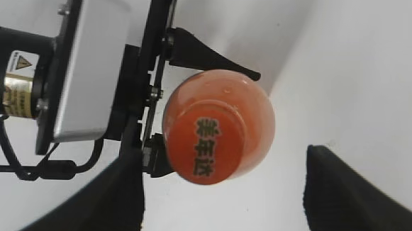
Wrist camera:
side-to-side offset of the cap at 207,146 from fingertips
Left 0.007 metres.

Looking down the gripper's axis, how far ahead of the tips is the cap at 207,146?
0.019 metres.

